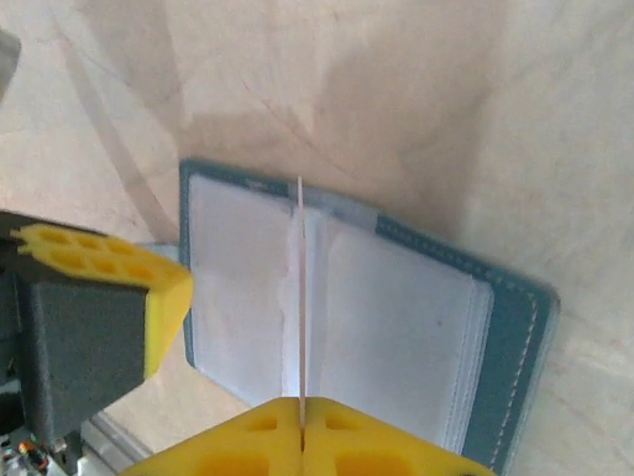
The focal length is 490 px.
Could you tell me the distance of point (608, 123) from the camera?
0.117m

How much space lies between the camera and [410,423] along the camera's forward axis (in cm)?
16.3

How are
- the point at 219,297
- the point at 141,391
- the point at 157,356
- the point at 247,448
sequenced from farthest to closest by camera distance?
the point at 141,391 → the point at 219,297 → the point at 157,356 → the point at 247,448

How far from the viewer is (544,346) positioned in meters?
0.136

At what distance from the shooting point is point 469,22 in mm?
129

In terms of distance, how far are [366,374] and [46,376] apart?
0.329 ft

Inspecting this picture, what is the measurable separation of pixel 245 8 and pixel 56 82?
143 millimetres

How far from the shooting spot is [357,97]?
15.3cm

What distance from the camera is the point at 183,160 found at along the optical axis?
20.9cm

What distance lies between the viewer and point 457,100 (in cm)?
13.6

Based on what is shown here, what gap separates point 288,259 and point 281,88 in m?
0.060

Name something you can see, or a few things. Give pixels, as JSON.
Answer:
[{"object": "credit card", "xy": [302, 289]}]

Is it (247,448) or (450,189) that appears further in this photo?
(450,189)

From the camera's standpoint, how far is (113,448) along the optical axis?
12.87 inches

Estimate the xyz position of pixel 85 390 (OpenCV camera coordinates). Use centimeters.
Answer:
(-7.2, 4.7, 14.7)

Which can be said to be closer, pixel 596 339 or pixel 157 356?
pixel 596 339

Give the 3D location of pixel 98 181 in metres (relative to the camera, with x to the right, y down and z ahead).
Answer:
(-0.117, -0.030, 0.254)

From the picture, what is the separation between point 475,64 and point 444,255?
53 millimetres
